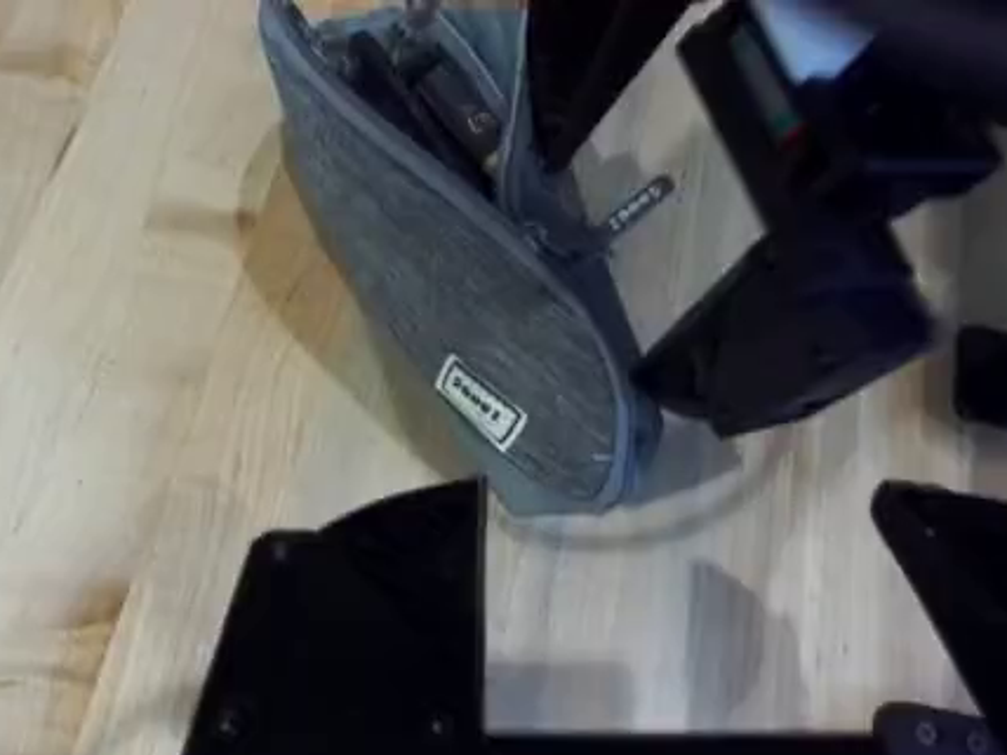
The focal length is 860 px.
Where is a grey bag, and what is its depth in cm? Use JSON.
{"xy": [478, 274], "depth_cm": 28.9}
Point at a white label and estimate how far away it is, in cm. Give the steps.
Pixel: (492, 415)
Endpoints: (442, 367), (517, 436)
Size in pixels = sqrt((517 - 442)**2 + (436 - 367)**2) = 102 px
Actual size ~ 3.8 cm
Depth = focal length * actual size / size in pixels = 860 * 3.8 / 102 = 32.0 cm
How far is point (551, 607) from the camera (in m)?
0.33
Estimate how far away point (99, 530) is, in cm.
32.4
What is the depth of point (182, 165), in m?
0.38
